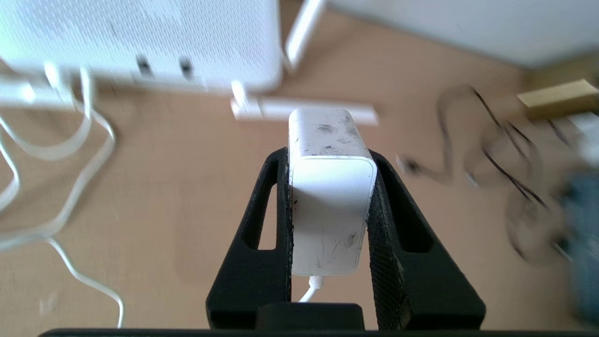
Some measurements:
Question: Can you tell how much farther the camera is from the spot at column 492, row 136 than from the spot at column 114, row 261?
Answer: 27.2 cm

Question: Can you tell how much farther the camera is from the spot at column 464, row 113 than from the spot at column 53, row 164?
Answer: 24.8 cm

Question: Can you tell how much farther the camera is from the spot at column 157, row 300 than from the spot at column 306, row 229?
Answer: 15.8 cm

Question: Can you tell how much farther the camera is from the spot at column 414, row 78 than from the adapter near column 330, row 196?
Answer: 31.9 cm

